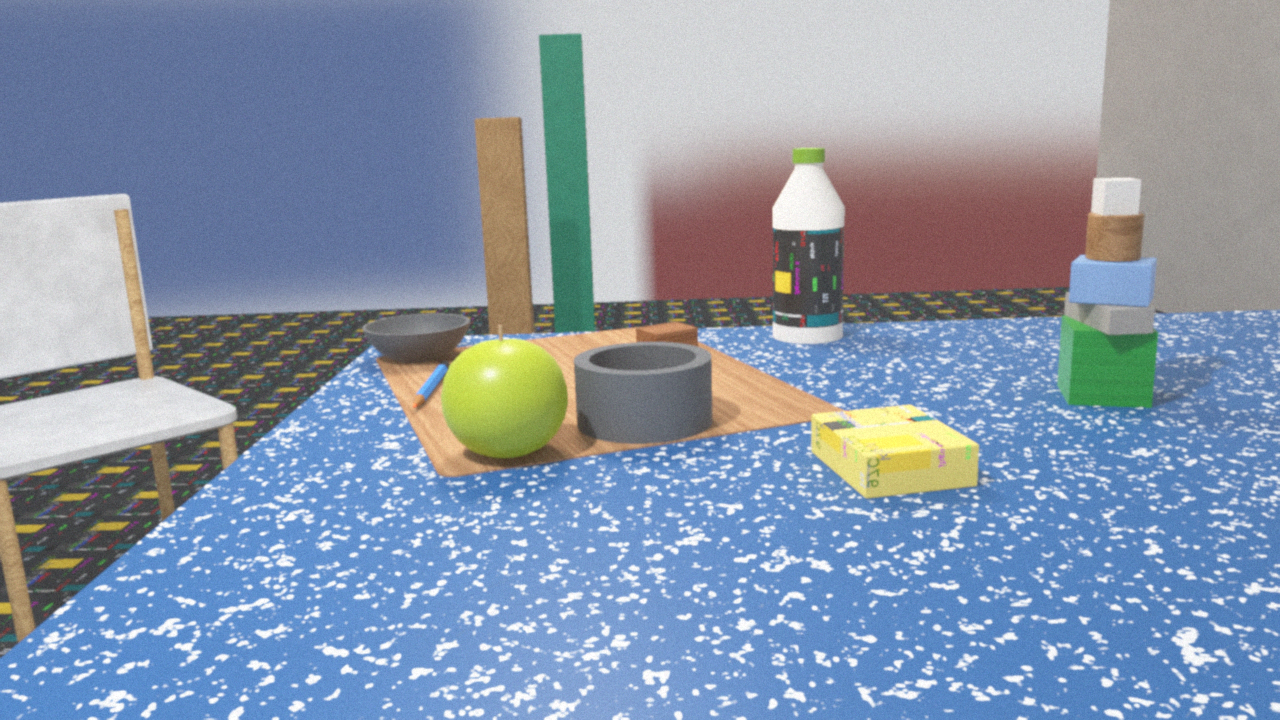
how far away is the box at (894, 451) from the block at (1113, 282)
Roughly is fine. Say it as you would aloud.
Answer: Ten inches.
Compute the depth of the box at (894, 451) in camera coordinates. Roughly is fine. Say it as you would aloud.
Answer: Twenty-two inches.
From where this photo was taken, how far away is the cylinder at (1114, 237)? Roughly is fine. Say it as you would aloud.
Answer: Twenty-eight inches.
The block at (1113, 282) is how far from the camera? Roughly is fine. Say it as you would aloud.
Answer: Twenty-eight inches.
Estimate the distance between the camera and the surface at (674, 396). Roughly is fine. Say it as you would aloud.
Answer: Twenty-six inches.
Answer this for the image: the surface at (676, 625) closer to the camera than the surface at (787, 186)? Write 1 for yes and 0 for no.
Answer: 1
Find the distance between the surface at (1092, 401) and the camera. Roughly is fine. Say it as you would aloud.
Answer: Twenty-eight inches.
